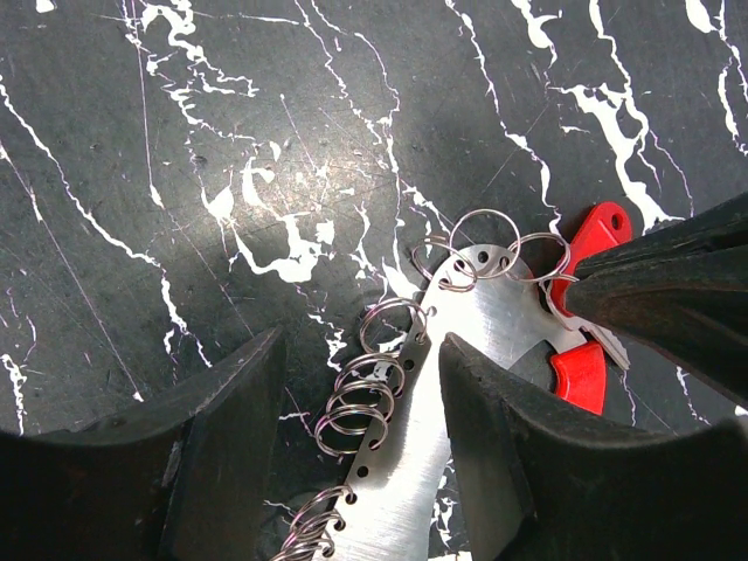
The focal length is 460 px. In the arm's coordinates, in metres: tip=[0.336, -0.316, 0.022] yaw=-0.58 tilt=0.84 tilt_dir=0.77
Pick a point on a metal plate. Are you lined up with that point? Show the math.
Metal plate: pixel (499, 318)
Going straight down, the gripper lands at: (355, 338)
Offset right in the image ≈ 0.052 m
Offset up in the image ≈ 0.007 m
Image right, in the arm's axes = (cos(yaw), sin(yaw)) = (cos(-0.58), sin(-0.58)) = (0.836, -0.548)
Image up, in the arm's axes = (-sin(yaw), cos(yaw)) = (0.548, 0.836)
Move = offset right · image right + offset up · image up = 0.052 · (0.836, -0.548) + 0.007 · (0.548, 0.836) = (0.047, -0.023) m
Goal = tip + move = (0.336, -0.316) + (0.047, -0.023) = (0.383, -0.339) m
Length of the move = √(0.047² + (-0.023)²) = 0.052 m
Lined up (within 0.02 m)? 0.052 ≥ 0.02, so no
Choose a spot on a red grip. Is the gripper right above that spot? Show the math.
Red grip: pixel (580, 368)
Going straight down, the gripper lands at: (355, 338)
Offset right in the image ≈ 0.085 m
Offset up in the image ≈ -0.013 m
Image right, in the arm's axes = (cos(yaw), sin(yaw)) = (cos(-0.58), sin(-0.58)) = (0.836, -0.548)
Image up, in the arm's axes = (-sin(yaw), cos(yaw)) = (0.548, 0.836)
Move = offset right · image right + offset up · image up = 0.085 · (0.836, -0.548) + (-0.013) · (0.548, 0.836) = (0.064, -0.057) m
Goal = tip + move = (0.336, -0.316) + (0.064, -0.057) = (0.400, -0.373) m
Length of the move = √(0.064² + (-0.057)²) = 0.086 m
Lined up (within 0.02 m)? 0.086 ≥ 0.02, so no
